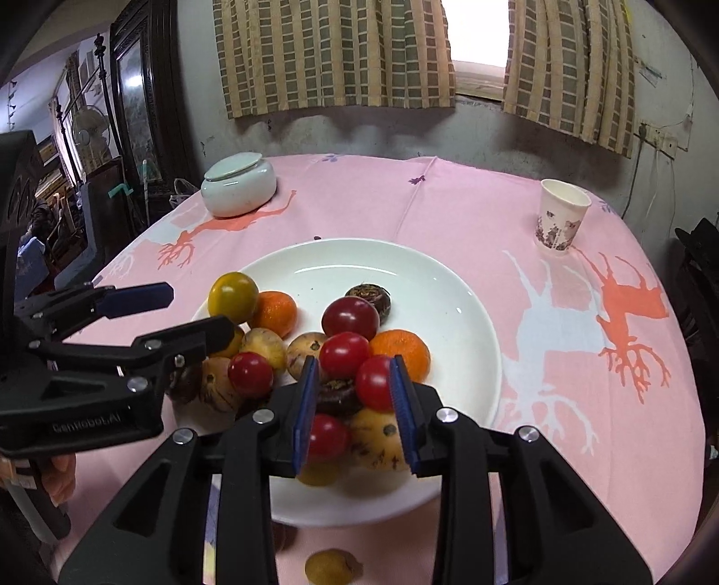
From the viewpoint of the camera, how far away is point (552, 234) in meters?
0.28

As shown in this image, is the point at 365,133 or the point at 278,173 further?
the point at 365,133

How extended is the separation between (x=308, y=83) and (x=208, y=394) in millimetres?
1067

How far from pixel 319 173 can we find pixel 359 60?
0.50m

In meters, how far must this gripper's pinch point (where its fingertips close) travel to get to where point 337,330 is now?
0.06

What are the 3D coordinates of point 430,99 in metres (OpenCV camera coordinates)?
(0.232, -0.605, 0.681)

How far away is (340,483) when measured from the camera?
0.15 meters

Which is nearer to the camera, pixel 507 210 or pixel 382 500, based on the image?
pixel 382 500

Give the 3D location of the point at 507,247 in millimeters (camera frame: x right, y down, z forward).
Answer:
(187, -58, 303)

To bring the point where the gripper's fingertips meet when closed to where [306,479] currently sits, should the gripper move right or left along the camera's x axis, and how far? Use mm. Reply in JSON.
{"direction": "left", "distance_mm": 31}

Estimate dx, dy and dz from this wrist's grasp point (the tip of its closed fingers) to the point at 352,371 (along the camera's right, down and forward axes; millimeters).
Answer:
(-4, 10, 31)

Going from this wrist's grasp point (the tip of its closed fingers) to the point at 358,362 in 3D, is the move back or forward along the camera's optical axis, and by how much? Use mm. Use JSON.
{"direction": "forward", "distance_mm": 31}

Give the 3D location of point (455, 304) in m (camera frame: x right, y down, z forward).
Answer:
(0.085, 0.009, 0.225)

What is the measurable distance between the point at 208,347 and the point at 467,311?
0.19 metres

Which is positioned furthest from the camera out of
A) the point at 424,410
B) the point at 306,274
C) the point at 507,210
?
the point at 507,210

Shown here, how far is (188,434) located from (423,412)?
0.240ft

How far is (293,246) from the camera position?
0.28 meters

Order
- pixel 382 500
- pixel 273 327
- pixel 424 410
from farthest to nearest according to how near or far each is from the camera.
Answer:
1. pixel 273 327
2. pixel 382 500
3. pixel 424 410

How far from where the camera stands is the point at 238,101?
88.4 cm

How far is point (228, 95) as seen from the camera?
85.2 centimetres

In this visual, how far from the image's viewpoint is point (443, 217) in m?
0.35

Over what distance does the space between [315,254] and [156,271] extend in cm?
26.1

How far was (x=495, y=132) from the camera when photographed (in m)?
0.73

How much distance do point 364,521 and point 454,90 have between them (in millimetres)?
1015

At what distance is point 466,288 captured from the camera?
0.22 m

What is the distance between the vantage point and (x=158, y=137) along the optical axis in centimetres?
93.4
